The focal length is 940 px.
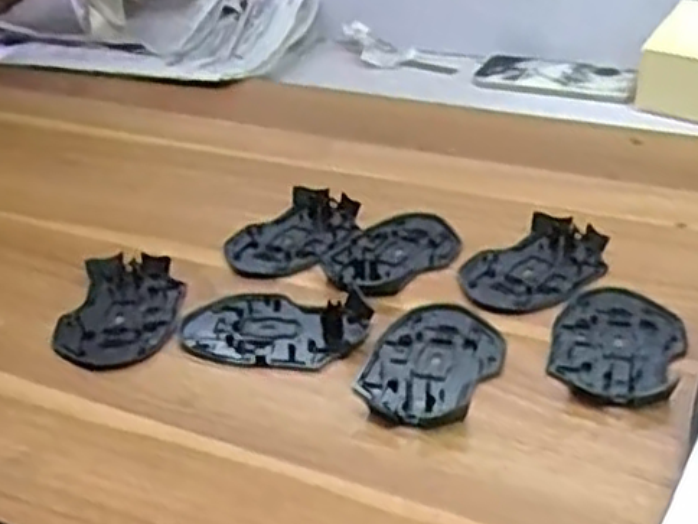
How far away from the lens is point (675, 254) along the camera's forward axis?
25.14 inches

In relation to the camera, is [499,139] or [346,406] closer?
[346,406]

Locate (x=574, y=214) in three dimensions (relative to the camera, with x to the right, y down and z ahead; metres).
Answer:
(0.162, -0.034, 0.681)

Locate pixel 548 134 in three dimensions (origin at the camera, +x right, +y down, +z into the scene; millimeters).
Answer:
(179, -114, 852)

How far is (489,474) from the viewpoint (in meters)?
0.475

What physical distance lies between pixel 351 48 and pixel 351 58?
0.069 feet

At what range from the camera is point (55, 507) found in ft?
1.560

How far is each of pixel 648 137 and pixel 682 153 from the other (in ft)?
0.106

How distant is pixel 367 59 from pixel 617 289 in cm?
54.7

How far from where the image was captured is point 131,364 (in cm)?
56.7

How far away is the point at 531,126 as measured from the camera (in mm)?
862

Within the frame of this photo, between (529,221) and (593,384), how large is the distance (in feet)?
0.607

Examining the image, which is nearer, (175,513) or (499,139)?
(175,513)

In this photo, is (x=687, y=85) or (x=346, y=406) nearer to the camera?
(x=346, y=406)

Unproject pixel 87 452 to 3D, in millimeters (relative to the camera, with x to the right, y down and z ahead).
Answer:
(-142, 103, 507)

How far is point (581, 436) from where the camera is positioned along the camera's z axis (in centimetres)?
49.2

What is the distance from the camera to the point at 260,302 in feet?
2.002

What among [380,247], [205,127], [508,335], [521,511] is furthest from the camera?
[205,127]

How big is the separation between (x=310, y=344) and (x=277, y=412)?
59 mm

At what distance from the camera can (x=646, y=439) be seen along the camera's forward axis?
0.490 metres

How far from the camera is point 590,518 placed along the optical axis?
17.42 inches

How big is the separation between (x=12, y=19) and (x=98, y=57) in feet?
0.509

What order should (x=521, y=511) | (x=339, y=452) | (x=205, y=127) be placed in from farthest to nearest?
(x=205, y=127) → (x=339, y=452) → (x=521, y=511)
